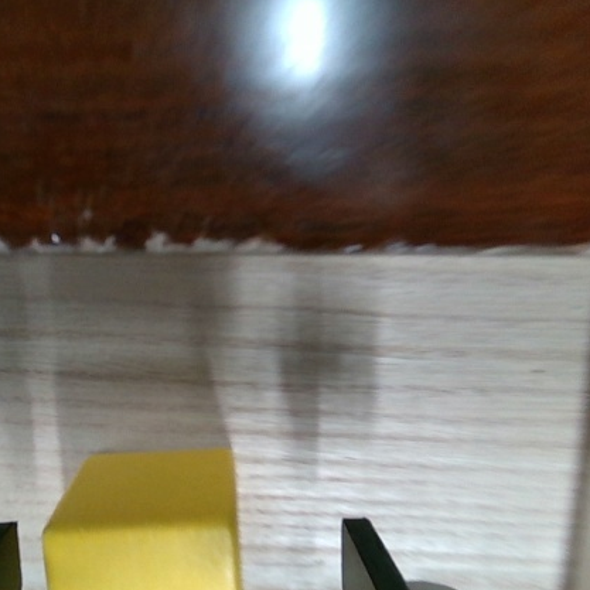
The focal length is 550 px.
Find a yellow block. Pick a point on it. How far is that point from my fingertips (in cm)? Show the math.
Where the fingertips would meet: pixel (181, 529), depth ≈ 16.4 cm
Yellow block: pixel (146, 553), depth ≈ 12.8 cm
Ahead = object depth - fingertip depth = 12.8 - 16.4 = -3.6 cm
Right of the fingertips ≈ -0.6 cm
Down from the fingertips ≈ -0.7 cm
Distance = √(ahead² + right² + down²) = √((-3.6)² + (-0.6)² + (-0.7)²) = 3.7 cm
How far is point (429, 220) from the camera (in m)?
0.084
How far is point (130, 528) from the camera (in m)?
0.129
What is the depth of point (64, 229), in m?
0.085
